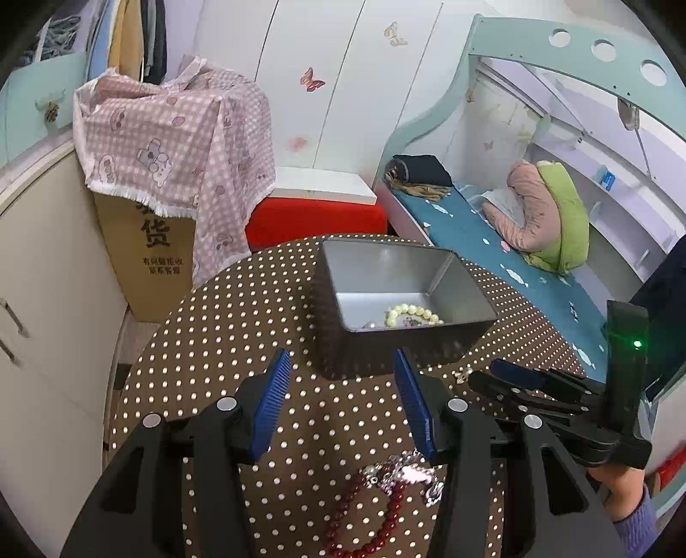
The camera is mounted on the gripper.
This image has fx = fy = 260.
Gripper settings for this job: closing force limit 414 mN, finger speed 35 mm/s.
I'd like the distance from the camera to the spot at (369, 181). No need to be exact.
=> 61 in.
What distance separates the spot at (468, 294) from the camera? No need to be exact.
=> 9 in.
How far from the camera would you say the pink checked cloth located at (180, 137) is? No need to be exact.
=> 18 in.
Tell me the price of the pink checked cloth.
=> Can't tell from a photo
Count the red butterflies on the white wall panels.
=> One
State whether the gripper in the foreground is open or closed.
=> Open
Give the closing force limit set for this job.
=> 414 mN
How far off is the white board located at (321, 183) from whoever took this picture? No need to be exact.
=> 49 in.
